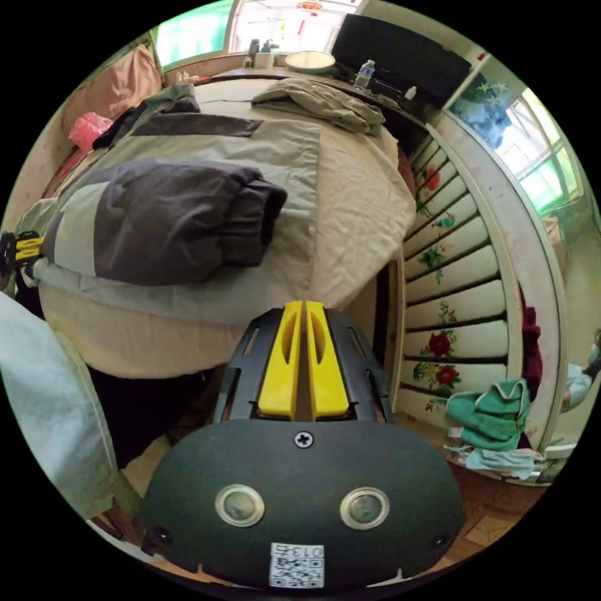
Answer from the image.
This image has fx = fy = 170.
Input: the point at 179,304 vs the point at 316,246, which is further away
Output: The point at 316,246 is further.
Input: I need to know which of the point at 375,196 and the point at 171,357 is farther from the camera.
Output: Probably the point at 375,196.
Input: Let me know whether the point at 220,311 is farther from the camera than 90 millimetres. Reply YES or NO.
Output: YES.
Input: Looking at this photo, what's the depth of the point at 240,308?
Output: The depth is 211 millimetres.
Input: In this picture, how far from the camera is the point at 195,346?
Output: I'd estimate 201 millimetres.
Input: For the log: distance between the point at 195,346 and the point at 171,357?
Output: Somewhere around 40 millimetres.
